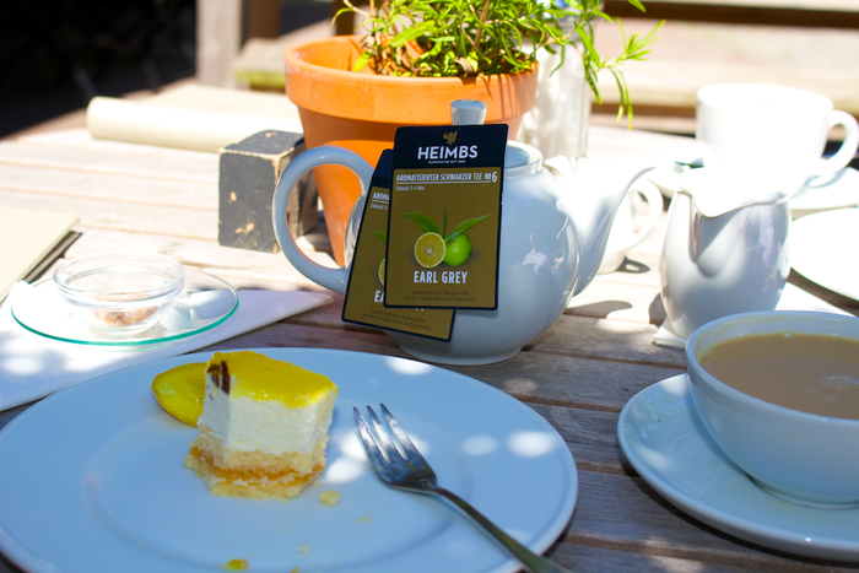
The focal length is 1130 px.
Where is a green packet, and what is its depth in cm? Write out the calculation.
Location: (446, 217)
Opposite edges: (438, 306), (453, 126)
Apparent size = √((453 - 438)² + (306 - 126)²) = 181 px
Actual size ≈ 9.6 cm
Depth = focal length · actual size / apparent size = 1130 · 9.6 / 181 = 59.9 cm
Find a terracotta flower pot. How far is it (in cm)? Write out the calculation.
Location: (381, 112)
Opposite edges: (302, 124), (535, 85)
Apparent size = √((535 - 302)² + (124 - 85)²) = 236 px
Actual size ≈ 14.2 cm
Depth = focal length · actual size / apparent size = 1130 · 14.2 / 236 = 68.0 cm
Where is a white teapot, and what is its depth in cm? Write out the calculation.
Location: (527, 249)
Opposite edges: (280, 246), (604, 249)
Apparent size = √((604 - 280)² + (249 - 246)²) = 324 px
Actual size ≈ 17.6 cm
Depth = focal length · actual size / apparent size = 1130 · 17.6 / 324 = 61.4 cm
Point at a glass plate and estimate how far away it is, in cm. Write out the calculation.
Location: (174, 325)
Opposite edges: (17, 320), (236, 308)
Apparent size = √((236 - 17)² + (320 - 308)²) = 219 px
Actual size ≈ 12.6 cm
Depth = focal length · actual size / apparent size = 1130 · 12.6 / 219 = 65.0 cm
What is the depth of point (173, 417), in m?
0.55
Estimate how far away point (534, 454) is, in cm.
52.0
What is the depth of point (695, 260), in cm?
64.2
